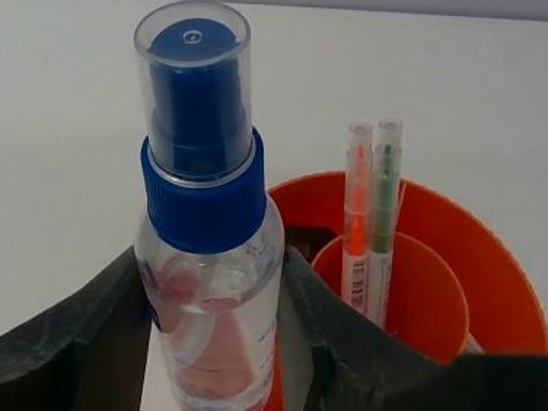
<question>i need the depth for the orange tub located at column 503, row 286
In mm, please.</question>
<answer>263 millimeters</answer>
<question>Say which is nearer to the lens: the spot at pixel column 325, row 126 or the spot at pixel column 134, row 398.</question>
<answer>The spot at pixel column 134, row 398</answer>
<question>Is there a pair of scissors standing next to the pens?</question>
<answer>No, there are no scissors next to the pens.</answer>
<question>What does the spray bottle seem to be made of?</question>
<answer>It seems to be made of clear plastic.</answer>
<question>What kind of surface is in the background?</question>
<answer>A plain, pale surface</answer>
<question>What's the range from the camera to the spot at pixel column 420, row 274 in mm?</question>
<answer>235 millimeters</answer>
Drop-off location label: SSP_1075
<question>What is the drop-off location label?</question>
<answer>SSP_1075</answer>
